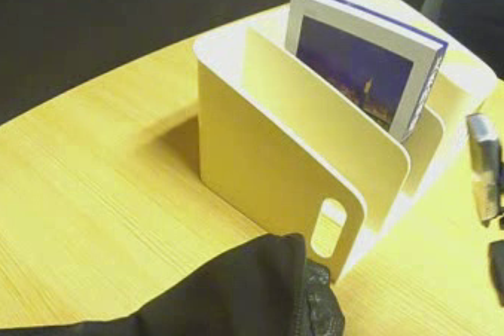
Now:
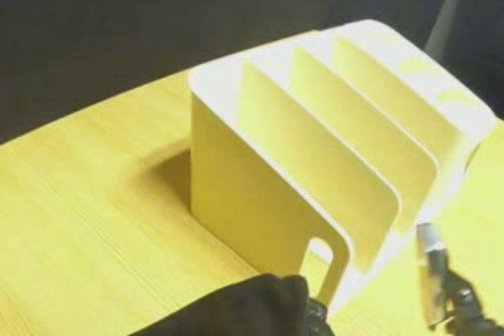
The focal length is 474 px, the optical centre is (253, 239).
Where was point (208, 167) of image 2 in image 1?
[217, 132]
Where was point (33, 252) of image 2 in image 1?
[46, 226]
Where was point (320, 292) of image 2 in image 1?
[333, 253]
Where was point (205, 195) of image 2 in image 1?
[214, 160]
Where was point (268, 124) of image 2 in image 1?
[274, 87]
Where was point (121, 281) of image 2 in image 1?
[136, 251]
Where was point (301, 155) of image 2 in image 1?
[308, 119]
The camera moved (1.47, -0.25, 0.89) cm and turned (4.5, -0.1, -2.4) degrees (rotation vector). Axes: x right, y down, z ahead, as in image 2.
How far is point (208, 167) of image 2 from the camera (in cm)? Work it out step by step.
In image 1: (217, 132)
Lens distortion: too large to triangulate
Estimated depth ≈ 48.7 cm
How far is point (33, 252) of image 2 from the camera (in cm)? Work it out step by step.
In image 1: (46, 226)
Lens distortion: too large to triangulate
Estimated depth ≈ 50.2 cm
